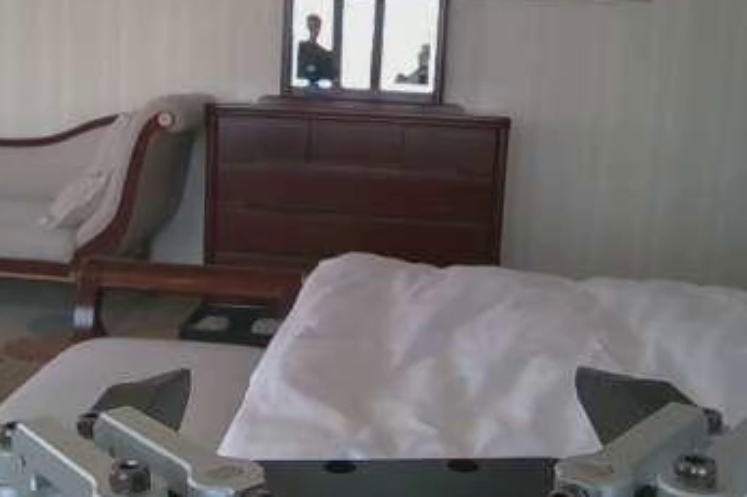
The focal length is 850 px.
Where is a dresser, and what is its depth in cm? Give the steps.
Pixel: (315, 179)
Endpoints: (206, 180), (503, 186)
Span in the image = √((503 − 206)² + (186 − 180)²) = 297 px
Actual span ≈ 112.7 cm
Distance from the camera = focal length × actual span / span in the image = 850 × 112.7 / 297 = 322.5 cm
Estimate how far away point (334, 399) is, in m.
0.981
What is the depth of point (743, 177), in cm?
363.2
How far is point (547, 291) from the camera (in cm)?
156.2
